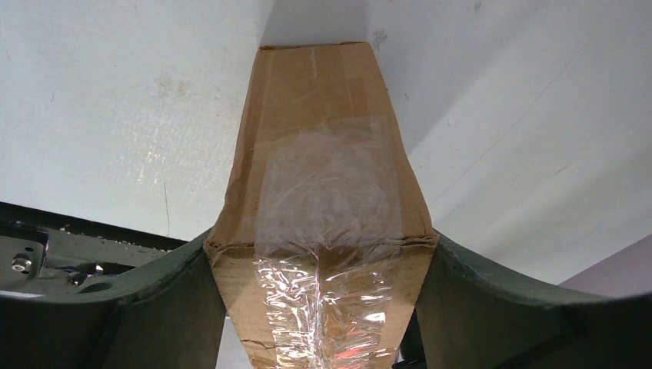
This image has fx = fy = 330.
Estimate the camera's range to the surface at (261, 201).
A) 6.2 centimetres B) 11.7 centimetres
B)
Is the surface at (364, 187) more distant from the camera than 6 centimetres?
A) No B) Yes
B)
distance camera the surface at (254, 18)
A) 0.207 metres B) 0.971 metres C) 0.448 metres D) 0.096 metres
A)
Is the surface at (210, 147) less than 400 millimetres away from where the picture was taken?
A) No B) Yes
B)
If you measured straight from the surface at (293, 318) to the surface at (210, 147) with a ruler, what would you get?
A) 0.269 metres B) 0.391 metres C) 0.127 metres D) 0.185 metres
D)
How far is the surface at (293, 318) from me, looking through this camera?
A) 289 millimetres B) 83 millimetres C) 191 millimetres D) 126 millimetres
D)
